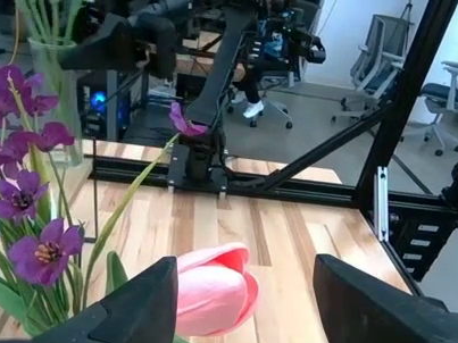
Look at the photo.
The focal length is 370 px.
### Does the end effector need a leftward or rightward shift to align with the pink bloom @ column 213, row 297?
Confirmed: left.

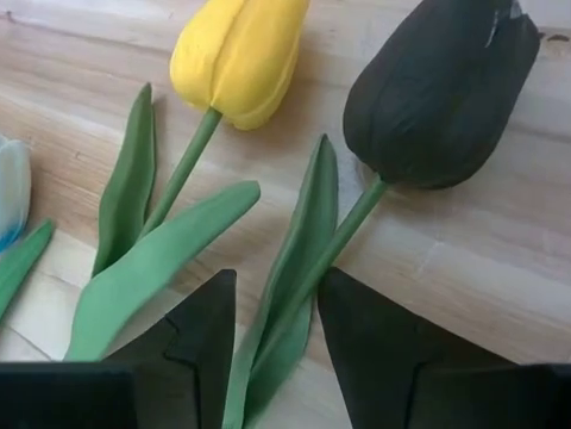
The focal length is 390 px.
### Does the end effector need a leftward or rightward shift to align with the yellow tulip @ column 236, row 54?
Confirmed: left.

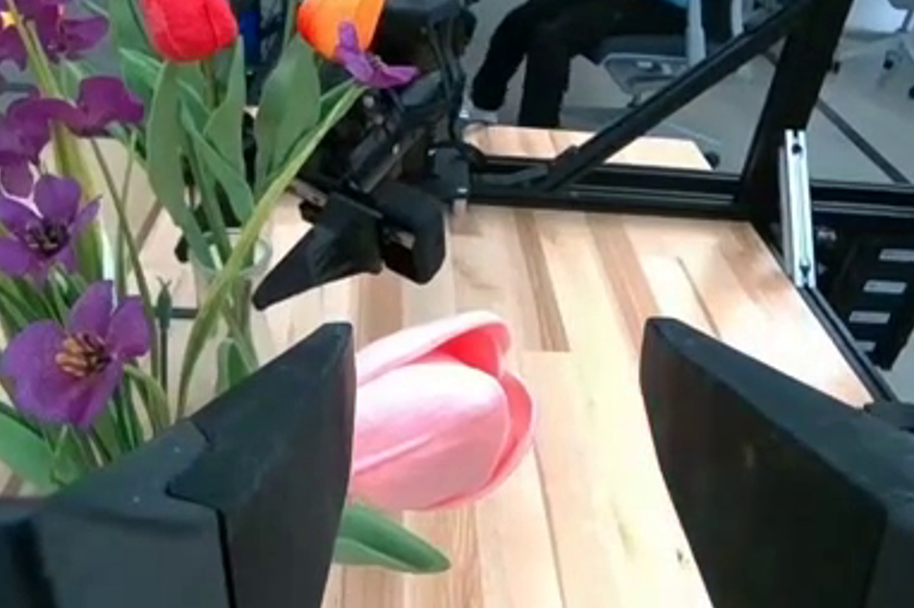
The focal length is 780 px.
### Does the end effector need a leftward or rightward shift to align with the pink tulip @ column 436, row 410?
Confirmed: left.

